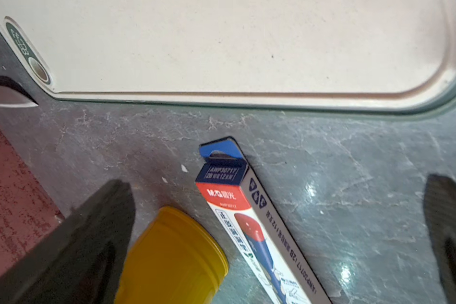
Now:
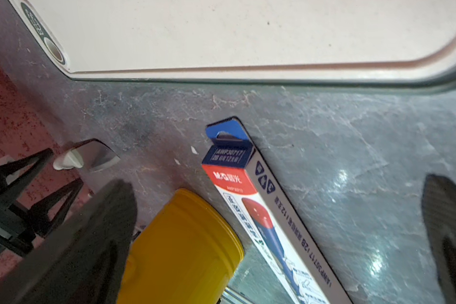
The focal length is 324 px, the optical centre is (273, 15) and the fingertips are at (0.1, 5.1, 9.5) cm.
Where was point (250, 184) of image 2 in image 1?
[244, 199]
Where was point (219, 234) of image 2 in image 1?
[205, 250]
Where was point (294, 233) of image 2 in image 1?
[283, 245]
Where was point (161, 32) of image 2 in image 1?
[163, 59]
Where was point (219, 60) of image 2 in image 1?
[220, 86]
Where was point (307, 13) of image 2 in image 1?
[309, 50]
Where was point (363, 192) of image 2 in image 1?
[349, 204]
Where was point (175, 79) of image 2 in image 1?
[173, 101]
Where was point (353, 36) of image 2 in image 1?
[348, 71]
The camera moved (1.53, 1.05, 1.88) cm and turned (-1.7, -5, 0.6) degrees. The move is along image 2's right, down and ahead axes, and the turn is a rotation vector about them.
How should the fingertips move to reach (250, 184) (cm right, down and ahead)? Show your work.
In image 1: (244, 199)
Lens distortion: small
Without the rotation = (244, 199) rotated by (1.7, 5, -0.6) degrees = (274, 186)
Shift in x = 274 - 250 = 24 px
Pixels from centre = 274 - 273 = 1 px
Depth = (focal length * move right - pixels from centre * move ahead) / shift = (324 * 1.53 - 1 * 1.88) / 24 = (495.72 - 1.88) / 24 = 493.84 / 24 = 20.6 cm
Right of the camera ~ -1.5 cm
Down from the camera ~ 10.0 cm
Offset = (right, down, depth) - fingertips = (-1.5, 10.0, 20.6) - (0.1, 5.1, 9.5) = (-1.6, 4.9, 11.1) cm
Between the fingers? no
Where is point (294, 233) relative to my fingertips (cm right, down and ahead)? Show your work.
In image 1: (283, 245)
Lens distortion: small
Without the rotation = (283, 245) rotated by (1.7, 5, -0.6) degrees = (313, 232)
Shift in x = 313 - 294 = 19 px
Pixels from centre = 313 - 273 = 40 px
Depth = (focal length * move right - pixels from centre * move ahead) / shift = (324 * 1.53 - 40 * 1.88) / 19 = (495.72 - 75.2) / 19 = 420.52 / 19 = 22.1 cm
Right of the camera ~ 1.4 cm
Down from the camera ~ 13.9 cm
Offset = (right, down, depth) - fingertips = (1.4, 13.9, 22.1) - (0.1, 5.1, 9.5) = (1.3, 8.8, 12.6) cm
Between the fingers? no
